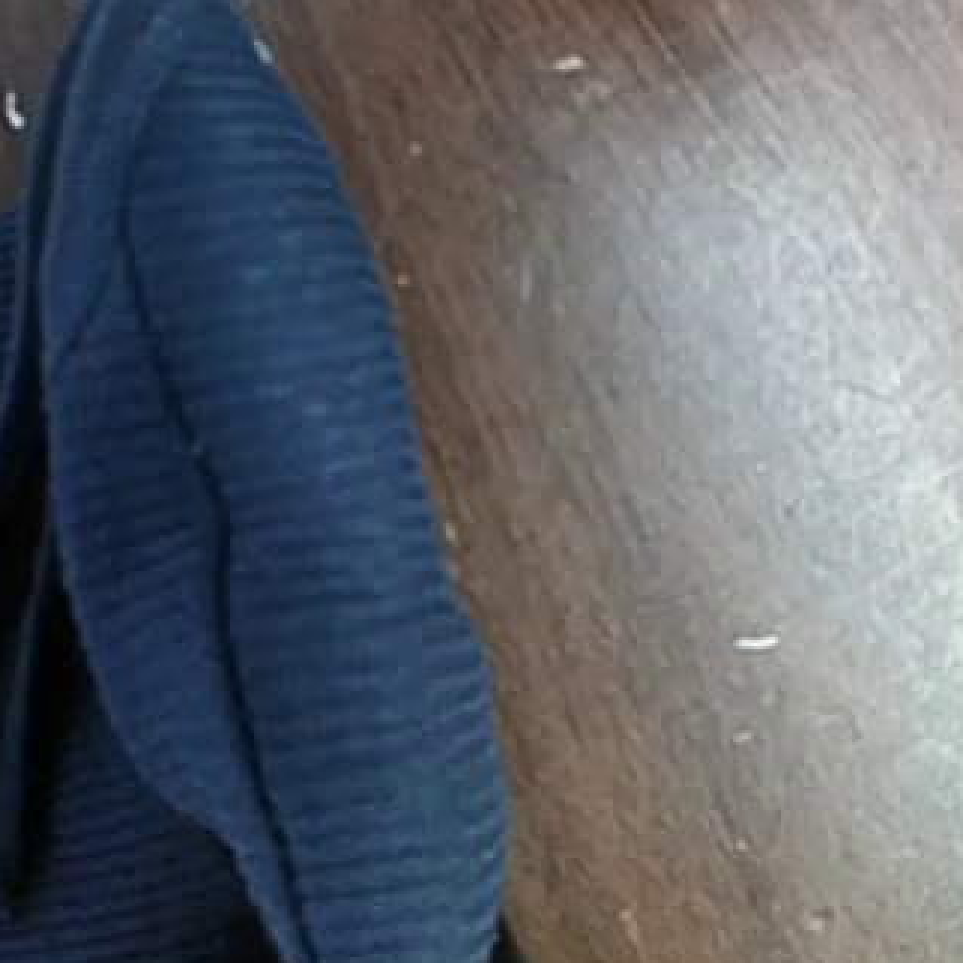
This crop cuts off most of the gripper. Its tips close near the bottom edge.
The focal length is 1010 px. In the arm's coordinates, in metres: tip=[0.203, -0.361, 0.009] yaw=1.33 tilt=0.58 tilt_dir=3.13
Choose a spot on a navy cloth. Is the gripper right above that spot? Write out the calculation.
Navy cloth: at (4, 677)
Spot straight below the gripper: (415, 920)
Offset right in the picture ≈ -0.037 m
Offset up in the picture ≈ 0.026 m
Picture right, in the arm's axes = (cos(yaw), sin(yaw)) = (cos(1.33), sin(1.33)) = (0.238, 0.971)
Picture up, in the arm's axes = (-sin(yaw), cos(yaw)) = (-0.971, 0.238)
Move = offset right × picture right + offset up × picture up = -0.037 × (0.238, 0.971) + 0.026 × (-0.971, 0.238) = (-0.034, -0.030) m
Target = tip + move = (0.203, -0.361) + (-0.034, -0.030) = (0.169, -0.391) m
Length of the move = √((-0.034)² + (-0.030)²) = 0.045 m
Lined up (within 0.02 m)? 0.045 ≥ 0.02, so no
